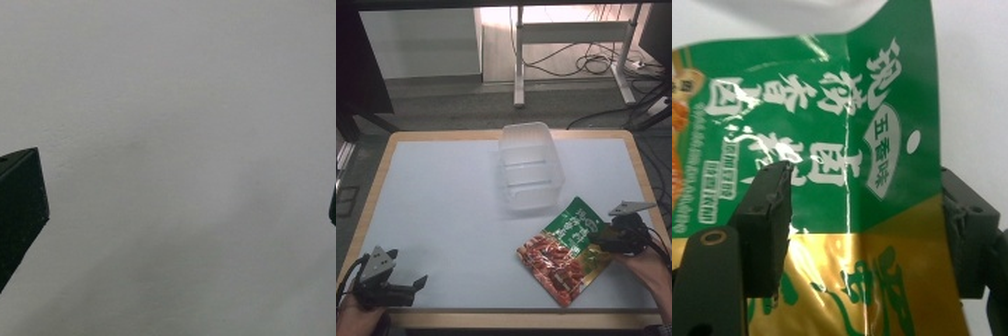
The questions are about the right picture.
Q: Depth to pixel (955,136), please. Round it. Reply in plain English.
A: 15cm from the camera.
Q: Please compare the packet @ (823,105) and pixel (746,255) and say which is nearer to the camera. Reply in plain English.
A: Pretty sure it's pixel (746,255).
Q: What is the depth value of pixel (826,188)? Round it. Reply in plain English.
A: About 13cm from the camera.
Q: distance from camera to pixel (823,303)? Round it. Reply in plain English.
A: About 11cm from the camera.
Q: how far apart the packet @ (823,105) and pixel (826,188)
Round it. Reply in plain English.
A: Looks like 4cm.
Q: Find which of pixel (808,172) and pixel (995,81) lies farther from the camera. Reply in plain English.
A: It would be pixel (995,81).
Q: How far does pixel (759,55) lie from the point of view of this shot? Round it. Reply in plain English.
A: Looks like 15cm.
